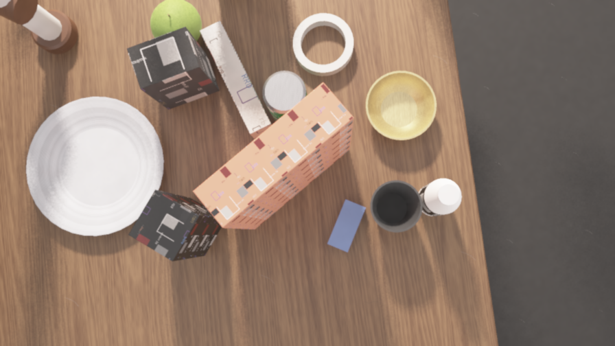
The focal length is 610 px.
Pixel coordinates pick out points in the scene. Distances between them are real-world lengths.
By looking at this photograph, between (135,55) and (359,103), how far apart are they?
0.371 metres

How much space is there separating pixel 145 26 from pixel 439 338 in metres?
0.727

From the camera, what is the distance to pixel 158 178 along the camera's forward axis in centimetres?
101.8

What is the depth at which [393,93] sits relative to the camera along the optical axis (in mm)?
1031

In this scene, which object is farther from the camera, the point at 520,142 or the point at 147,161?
the point at 520,142

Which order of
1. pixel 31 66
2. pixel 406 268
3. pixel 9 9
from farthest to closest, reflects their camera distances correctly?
pixel 31 66
pixel 406 268
pixel 9 9

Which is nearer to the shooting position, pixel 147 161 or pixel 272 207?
pixel 272 207

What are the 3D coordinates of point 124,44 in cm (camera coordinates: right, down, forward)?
(-31.9, -22.3, 106.8)

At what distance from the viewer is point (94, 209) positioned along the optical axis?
1.036 metres

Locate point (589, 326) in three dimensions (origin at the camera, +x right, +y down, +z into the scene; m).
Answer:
(0.793, 0.431, 1.719)

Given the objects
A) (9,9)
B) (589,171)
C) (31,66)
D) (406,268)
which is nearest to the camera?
(9,9)

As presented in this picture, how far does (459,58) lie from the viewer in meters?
1.812

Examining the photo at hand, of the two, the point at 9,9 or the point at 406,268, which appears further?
the point at 406,268

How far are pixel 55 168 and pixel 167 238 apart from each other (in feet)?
1.118

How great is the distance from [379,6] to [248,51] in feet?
0.777

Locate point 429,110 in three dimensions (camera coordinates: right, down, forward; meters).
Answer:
(0.201, -0.103, 1.008)

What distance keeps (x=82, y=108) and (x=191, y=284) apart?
0.352 meters

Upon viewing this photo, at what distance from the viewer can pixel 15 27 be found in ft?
3.547

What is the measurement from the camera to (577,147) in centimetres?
176.9

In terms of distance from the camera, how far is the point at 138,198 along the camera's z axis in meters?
1.027

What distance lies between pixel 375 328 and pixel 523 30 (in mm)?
1180

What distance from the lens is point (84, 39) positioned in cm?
107.2

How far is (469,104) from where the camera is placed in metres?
1.797
